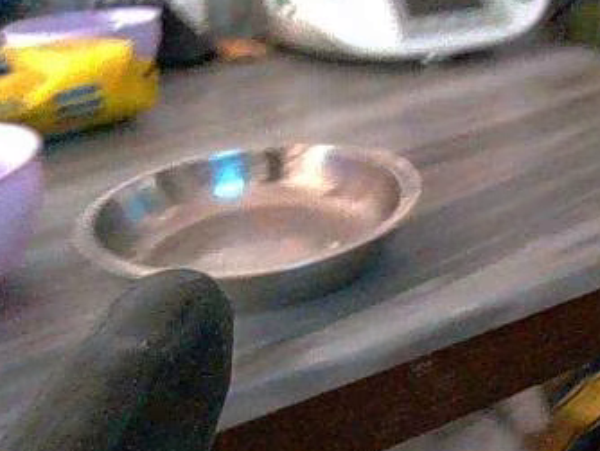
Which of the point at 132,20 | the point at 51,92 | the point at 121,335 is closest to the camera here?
the point at 121,335

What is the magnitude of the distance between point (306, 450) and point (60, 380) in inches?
10.79

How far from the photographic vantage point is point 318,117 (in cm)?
58.3

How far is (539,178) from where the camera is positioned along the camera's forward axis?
1.370 feet

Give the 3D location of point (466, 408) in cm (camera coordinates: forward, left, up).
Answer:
(37.3, -8.8, -9.7)

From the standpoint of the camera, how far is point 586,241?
1.120ft

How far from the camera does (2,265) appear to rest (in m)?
0.341

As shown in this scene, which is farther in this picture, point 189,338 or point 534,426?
point 534,426

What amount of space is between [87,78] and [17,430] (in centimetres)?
52.2

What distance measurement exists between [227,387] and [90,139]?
20.00 inches

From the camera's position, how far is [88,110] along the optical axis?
567 millimetres

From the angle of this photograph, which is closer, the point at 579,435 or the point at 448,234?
the point at 448,234

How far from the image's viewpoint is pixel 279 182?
40.0cm

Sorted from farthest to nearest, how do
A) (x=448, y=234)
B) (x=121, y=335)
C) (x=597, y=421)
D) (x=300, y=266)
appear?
(x=597, y=421)
(x=448, y=234)
(x=300, y=266)
(x=121, y=335)

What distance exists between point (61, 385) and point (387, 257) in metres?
0.279

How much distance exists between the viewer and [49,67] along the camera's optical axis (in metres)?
0.566

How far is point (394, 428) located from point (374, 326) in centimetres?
8.5

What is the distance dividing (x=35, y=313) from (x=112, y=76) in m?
0.274

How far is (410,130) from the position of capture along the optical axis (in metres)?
0.530

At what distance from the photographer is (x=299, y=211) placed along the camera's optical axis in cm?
38.3

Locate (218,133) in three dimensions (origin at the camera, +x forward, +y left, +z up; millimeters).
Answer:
(566, 59, 68)

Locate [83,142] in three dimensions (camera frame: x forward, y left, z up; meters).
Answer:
(0.576, 0.158, 0.060)

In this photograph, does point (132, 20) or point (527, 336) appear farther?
point (132, 20)
